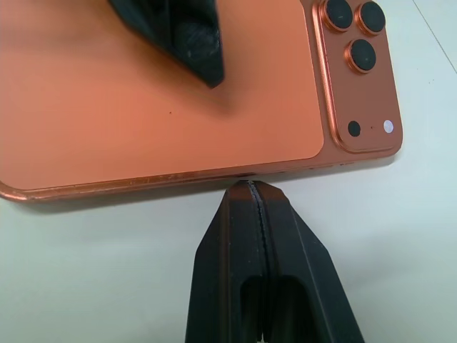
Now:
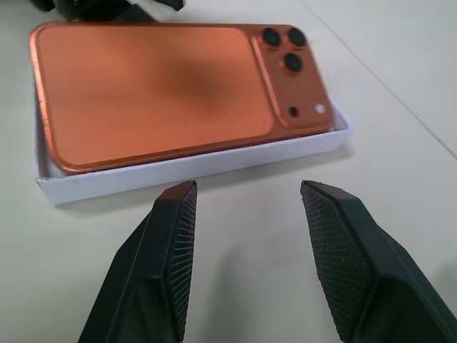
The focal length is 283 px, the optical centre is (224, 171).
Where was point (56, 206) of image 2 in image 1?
out of view
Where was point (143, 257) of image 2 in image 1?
on the gripper
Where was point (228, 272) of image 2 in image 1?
out of view
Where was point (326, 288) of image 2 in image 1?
on the gripper
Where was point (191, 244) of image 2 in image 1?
on the gripper
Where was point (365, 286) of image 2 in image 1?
on the gripper
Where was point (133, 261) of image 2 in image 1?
on the gripper
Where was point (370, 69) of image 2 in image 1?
out of view
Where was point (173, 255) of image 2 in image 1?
on the gripper
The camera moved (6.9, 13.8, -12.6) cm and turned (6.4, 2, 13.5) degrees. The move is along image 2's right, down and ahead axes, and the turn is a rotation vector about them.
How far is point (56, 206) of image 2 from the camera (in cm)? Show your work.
In image 1: out of view, so can't triangulate
Depth by eye ≈ 13.5 cm
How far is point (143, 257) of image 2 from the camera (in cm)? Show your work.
In image 1: it moves with the camera, so can't triangulate
Depth by eye ≈ 6.2 cm
